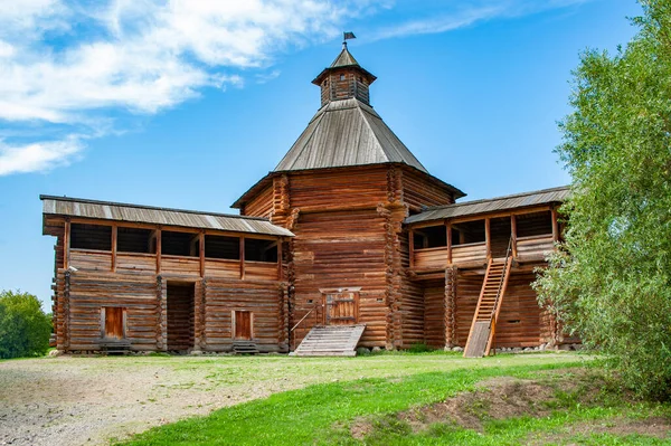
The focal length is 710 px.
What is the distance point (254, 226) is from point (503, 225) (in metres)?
11.6

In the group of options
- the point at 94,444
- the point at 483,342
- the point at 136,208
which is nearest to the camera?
the point at 94,444

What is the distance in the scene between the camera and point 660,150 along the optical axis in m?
17.1

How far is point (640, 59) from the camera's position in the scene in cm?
1797

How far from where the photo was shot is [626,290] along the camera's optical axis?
53.3ft

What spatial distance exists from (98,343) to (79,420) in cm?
1464

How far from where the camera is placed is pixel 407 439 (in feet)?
44.9

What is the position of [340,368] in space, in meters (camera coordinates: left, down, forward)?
(-0.15, 4.36, 21.38)

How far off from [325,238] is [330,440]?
21.0m

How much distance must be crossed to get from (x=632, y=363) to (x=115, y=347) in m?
19.4

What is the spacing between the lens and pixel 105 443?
12117 mm

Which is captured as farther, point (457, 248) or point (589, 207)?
point (457, 248)

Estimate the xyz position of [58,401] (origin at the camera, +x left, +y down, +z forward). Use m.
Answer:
(6.01, 3.89, 15.49)

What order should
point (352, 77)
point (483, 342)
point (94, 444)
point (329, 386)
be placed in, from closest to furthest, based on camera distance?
point (94, 444)
point (329, 386)
point (483, 342)
point (352, 77)

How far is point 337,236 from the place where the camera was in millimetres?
33469

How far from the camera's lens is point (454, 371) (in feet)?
61.8

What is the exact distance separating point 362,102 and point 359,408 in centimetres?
2804

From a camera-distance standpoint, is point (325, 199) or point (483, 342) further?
point (325, 199)

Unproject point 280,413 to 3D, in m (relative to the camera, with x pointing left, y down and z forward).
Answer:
(1.10, 3.79, 14.21)

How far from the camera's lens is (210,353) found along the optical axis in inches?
1198

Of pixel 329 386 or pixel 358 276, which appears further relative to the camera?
pixel 358 276

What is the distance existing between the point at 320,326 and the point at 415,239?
22.6 ft

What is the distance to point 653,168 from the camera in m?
17.2
